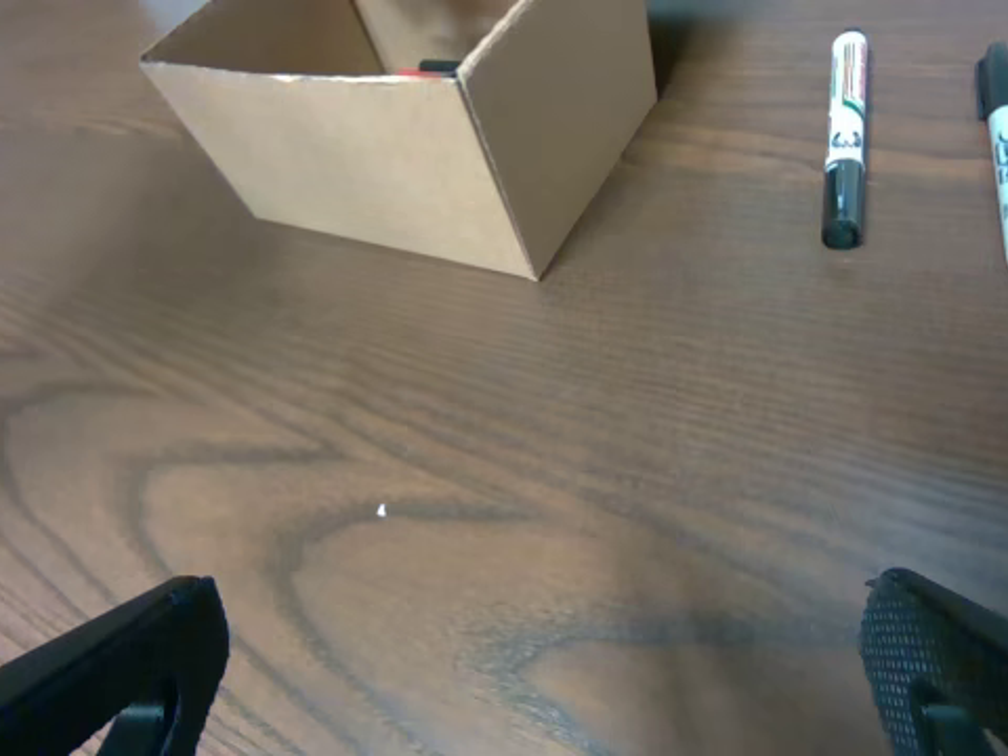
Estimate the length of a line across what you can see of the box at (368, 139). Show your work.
Actual size: about 21.2 cm
Edge pixels: (198, 139), (628, 139)
Size in the image = 628 - 198 = 430 px
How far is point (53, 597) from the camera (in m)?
0.266
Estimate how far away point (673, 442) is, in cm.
23.5
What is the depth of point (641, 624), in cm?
20.2
